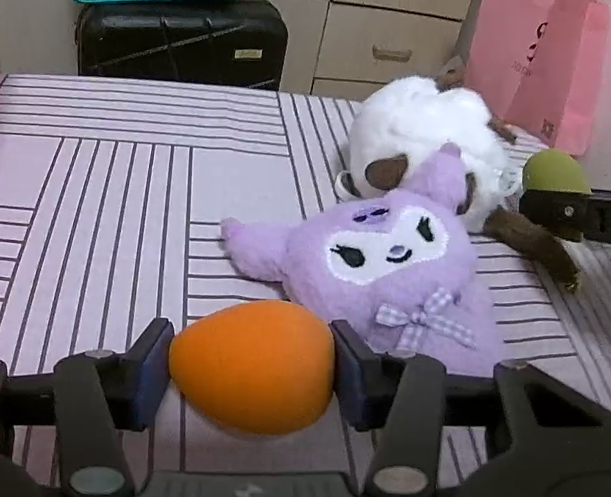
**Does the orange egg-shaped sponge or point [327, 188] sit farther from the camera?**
Point [327, 188].

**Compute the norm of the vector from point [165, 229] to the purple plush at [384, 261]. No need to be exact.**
4 in.

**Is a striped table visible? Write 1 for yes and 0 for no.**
1

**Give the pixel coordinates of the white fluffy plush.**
[433, 129]

